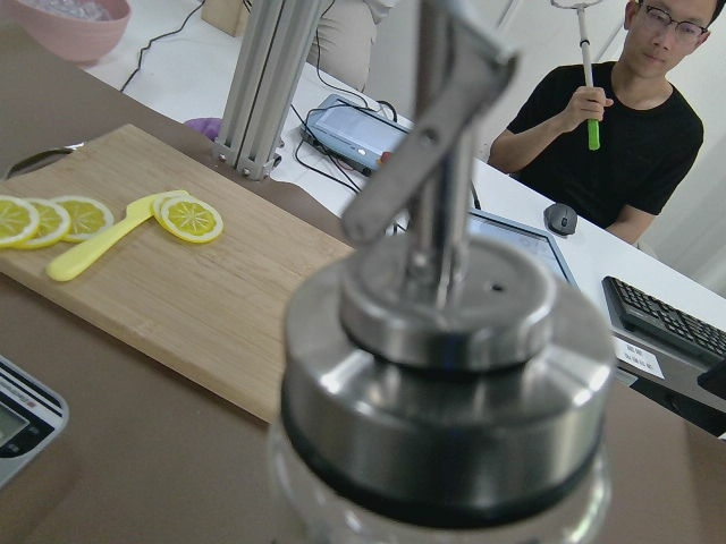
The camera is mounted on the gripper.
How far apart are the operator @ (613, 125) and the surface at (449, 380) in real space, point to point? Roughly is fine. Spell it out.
one hundred forty-two centimetres
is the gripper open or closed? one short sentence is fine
i can't tell, since no gripper fingers are clearly visible in the photo.
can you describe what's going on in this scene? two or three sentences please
a glass container with a shiny metal pouring top fills the foreground, next to a wooden board with yellow citrus slices and a yellow utensil on it. behind that is a white table with a keyboard, a mouse and some tablet-like screens. a man in glasses and a black t-shirt is on the far side, holding a stick with a green end.
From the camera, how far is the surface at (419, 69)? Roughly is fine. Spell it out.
fourteen centimetres
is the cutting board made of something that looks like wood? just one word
yes
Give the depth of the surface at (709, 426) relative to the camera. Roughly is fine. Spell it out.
seventy-six centimetres
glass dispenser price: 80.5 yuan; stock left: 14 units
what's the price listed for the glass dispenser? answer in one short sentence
the glass dispenser is listed at 80.5 yuan.
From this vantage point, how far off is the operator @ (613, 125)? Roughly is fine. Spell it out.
one hundred thirty-six centimetres
